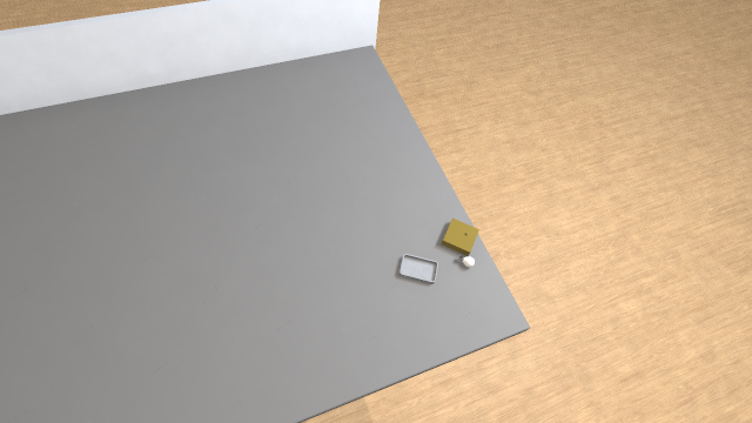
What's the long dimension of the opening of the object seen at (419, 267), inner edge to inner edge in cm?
7.9

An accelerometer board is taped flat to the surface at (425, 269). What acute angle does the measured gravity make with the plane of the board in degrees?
89

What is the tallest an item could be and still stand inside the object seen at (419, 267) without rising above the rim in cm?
1.0

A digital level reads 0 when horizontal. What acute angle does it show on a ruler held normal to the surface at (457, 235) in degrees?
90

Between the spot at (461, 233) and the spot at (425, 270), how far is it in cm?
13.0

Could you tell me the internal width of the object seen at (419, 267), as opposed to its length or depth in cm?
4.9

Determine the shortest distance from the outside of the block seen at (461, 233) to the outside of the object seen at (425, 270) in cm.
5.4

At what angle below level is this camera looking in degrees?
59

